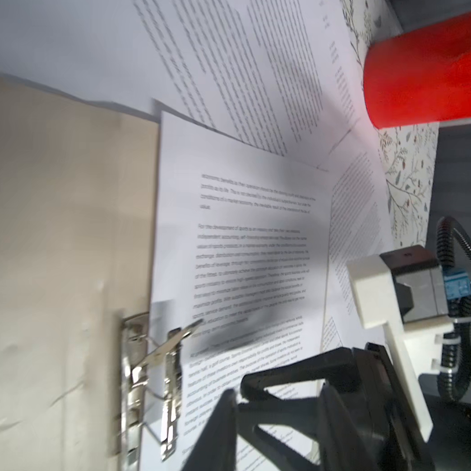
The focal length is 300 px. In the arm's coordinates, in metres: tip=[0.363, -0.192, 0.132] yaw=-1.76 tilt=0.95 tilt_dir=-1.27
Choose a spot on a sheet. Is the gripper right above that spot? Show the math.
Sheet: at (242, 202)
Going straight down, the gripper lands at: (109, 320)
Error right in the image: about 0.100 m
Error up in the image: about 0.061 m
Image right, in the arm's axes = (cos(yaw), sin(yaw)) = (cos(-1.76), sin(-1.76)) = (-0.188, -0.982)
Image up, in the arm's axes = (-sin(yaw), cos(yaw)) = (0.982, -0.188)
Move = error right * image right + error up * image up = 0.100 * (-0.188, -0.982) + 0.061 * (0.982, -0.188) = (0.041, -0.110) m
Goal = tip + move = (0.363, -0.192) + (0.041, -0.110) = (0.404, -0.302) m
Length of the move = sqrt(0.041^2 + (-0.110)^2) = 0.117 m
Lined up (within 0.02 m)? 0.117 >= 0.02, so no
